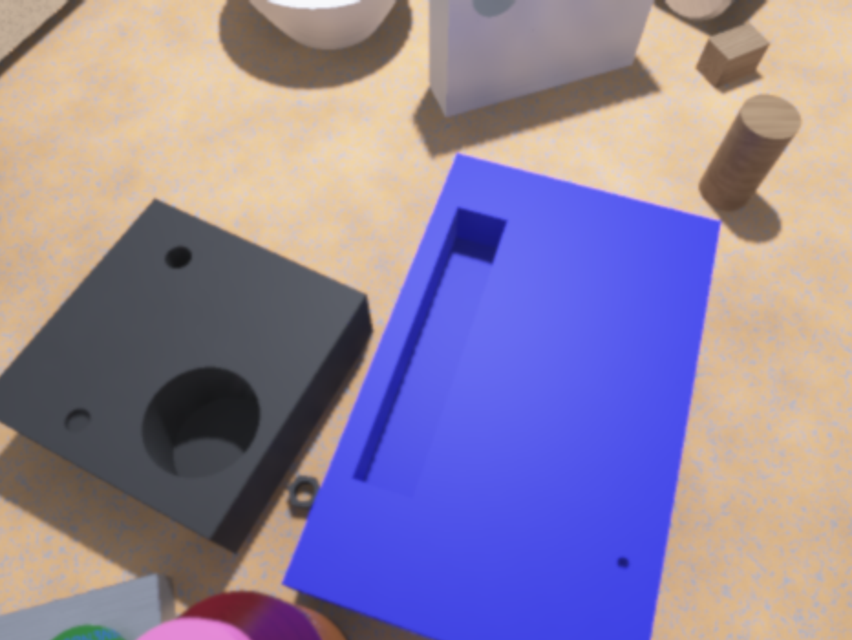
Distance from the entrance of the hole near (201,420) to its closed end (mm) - 35 mm
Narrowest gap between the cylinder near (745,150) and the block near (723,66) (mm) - 62 mm
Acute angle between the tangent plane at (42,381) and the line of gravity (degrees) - 90°
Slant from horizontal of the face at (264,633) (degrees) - 66°
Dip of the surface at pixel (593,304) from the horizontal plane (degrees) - 0°
